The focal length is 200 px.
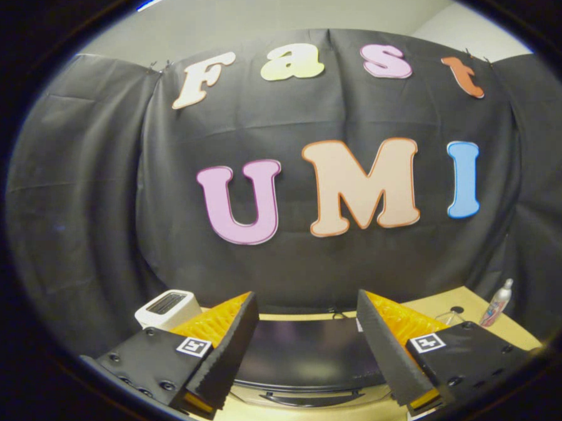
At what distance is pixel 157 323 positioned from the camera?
1.167ft

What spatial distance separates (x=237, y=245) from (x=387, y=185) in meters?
0.522

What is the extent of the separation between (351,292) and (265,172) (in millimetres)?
534

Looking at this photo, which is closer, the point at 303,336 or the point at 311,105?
the point at 303,336

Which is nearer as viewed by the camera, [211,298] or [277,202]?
[277,202]

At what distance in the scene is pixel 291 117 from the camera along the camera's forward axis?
56.4cm

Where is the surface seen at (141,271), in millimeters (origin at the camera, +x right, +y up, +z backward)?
(-663, -312, -751)

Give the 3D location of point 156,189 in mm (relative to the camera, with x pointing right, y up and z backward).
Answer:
(-491, 94, -693)

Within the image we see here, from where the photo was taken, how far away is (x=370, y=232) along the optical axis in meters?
0.577

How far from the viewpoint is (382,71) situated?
47.0cm

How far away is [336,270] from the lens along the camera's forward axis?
0.617m

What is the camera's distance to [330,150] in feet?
1.820

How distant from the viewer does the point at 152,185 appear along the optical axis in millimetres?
693

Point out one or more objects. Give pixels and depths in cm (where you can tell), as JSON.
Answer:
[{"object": "bottle", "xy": [496, 303]}, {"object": "white toaster", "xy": [166, 308], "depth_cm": 46.1}, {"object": "oven", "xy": [309, 355], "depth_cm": 36.8}]

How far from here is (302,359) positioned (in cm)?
35.6

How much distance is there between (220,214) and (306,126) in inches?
16.32

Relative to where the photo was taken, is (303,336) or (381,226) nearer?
(303,336)

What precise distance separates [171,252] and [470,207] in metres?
1.147
